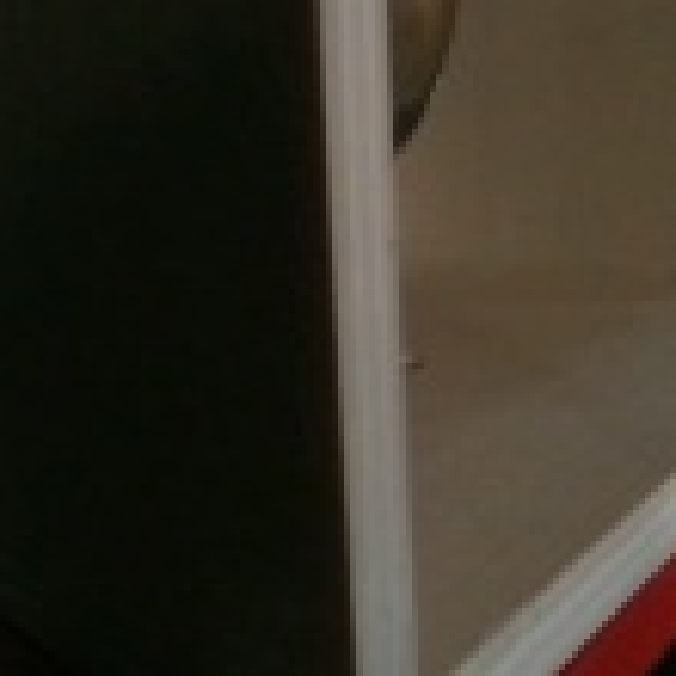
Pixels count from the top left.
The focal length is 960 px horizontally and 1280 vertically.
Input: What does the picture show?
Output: A blurry, dim close-up shows a pale vertical strip between a very dark area and a brownish surface, with another pale strip and a red edge at the lower right.
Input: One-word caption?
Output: Edges
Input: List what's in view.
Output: A dark area, two pale strips, a brownish surface, part of a curved object at the top, and a red strip in the corner.
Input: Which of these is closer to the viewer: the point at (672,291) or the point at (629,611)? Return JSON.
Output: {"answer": "point at (629,611)"}
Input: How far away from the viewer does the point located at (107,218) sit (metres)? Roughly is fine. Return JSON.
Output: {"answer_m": 0.07}
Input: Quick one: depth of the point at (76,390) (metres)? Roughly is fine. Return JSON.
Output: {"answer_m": 0.07}
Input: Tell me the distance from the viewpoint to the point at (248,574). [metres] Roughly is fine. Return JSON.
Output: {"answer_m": 0.06}
